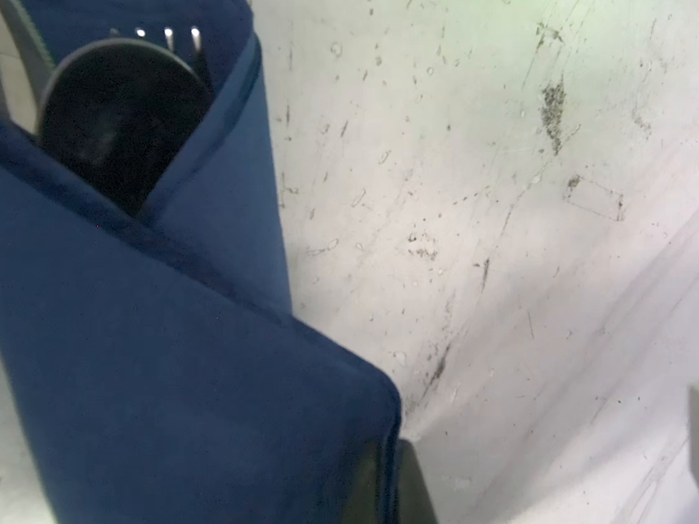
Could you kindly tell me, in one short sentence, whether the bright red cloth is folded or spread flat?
The cloth is folded, but it is dark blue rather than bright red.
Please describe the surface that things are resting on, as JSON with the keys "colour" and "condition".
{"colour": "whitish", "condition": "scuffed, with dark marks"}
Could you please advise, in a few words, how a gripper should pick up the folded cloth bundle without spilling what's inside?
Grip it gently, keeping the opening upward.
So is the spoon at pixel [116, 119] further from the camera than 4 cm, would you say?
Yep.
